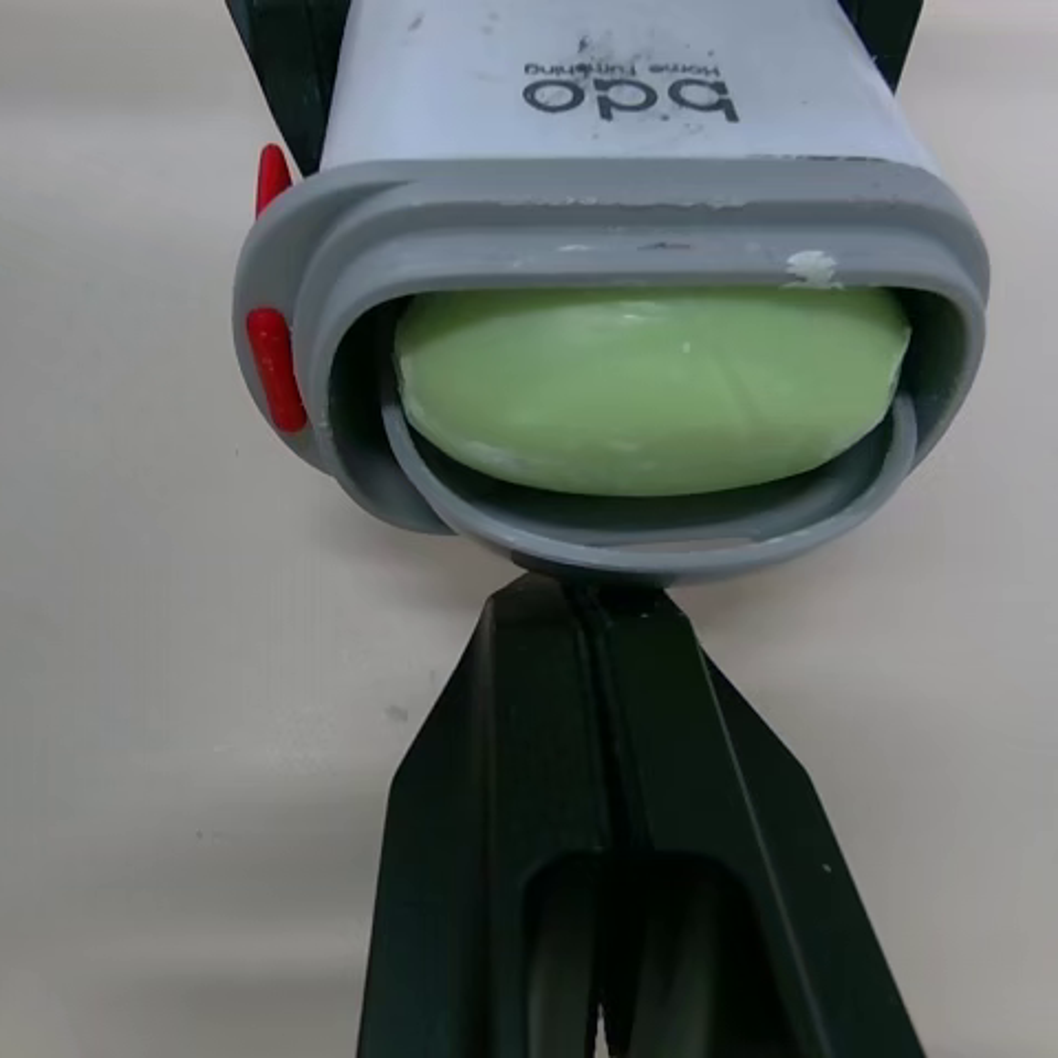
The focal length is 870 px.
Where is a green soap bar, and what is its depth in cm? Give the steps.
Location: (563, 391)
Endpoints: (402, 394), (894, 388)
Span in the image = sqrt((894 - 402)**2 + (394 - 388)**2) = 492 px
Physical span ~ 4.3 cm
Depth = focal length * physical span / span in the image = 870 * 4.3 / 492 = 7.6 cm
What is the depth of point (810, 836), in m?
0.062
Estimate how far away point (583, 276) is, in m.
0.069
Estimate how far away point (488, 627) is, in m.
0.077
